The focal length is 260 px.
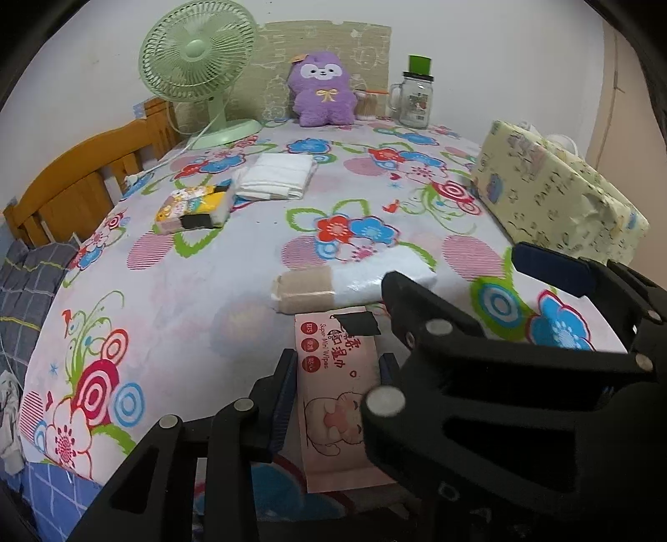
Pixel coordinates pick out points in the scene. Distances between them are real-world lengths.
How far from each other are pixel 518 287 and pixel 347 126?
478mm

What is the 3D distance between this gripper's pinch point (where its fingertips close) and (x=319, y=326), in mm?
19

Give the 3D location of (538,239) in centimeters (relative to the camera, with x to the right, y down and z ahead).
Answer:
(17.1, -4.4, 16.5)

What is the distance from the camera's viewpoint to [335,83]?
1.364 feet

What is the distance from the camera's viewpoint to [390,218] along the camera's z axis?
221mm

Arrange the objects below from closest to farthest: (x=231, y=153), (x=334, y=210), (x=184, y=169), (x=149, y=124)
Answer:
1. (x=334, y=210)
2. (x=184, y=169)
3. (x=231, y=153)
4. (x=149, y=124)

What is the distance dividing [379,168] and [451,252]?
6.67 inches

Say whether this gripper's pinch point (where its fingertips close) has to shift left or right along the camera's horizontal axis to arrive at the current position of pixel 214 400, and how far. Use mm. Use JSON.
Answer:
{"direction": "left", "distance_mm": 64}

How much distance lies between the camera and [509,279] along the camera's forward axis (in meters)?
0.174

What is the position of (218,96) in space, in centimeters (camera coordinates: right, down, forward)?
(-24.4, -40.3, 37.4)

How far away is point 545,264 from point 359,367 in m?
0.117

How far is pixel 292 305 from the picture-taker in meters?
0.143

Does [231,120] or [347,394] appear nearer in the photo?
[347,394]

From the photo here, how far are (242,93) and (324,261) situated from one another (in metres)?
0.601

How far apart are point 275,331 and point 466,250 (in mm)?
163

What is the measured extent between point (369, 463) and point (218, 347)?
10.2 centimetres

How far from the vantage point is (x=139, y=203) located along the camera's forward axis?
26.5cm

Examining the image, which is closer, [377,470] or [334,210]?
[377,470]

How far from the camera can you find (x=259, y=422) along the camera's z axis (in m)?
0.071

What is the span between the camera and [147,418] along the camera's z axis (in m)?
0.102

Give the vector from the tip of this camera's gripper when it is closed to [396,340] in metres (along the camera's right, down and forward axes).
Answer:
(0.034, -0.007, 0.010)

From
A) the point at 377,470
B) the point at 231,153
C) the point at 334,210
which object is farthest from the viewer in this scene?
the point at 231,153

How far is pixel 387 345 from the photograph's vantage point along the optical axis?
13.8cm

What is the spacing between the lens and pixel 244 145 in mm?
388

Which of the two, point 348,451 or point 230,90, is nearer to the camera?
point 348,451

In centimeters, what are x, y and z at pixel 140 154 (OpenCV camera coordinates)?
(-54.9, -38.3, 48.3)

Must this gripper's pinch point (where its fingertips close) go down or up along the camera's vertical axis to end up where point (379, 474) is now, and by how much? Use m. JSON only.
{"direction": "down", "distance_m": 0.043}
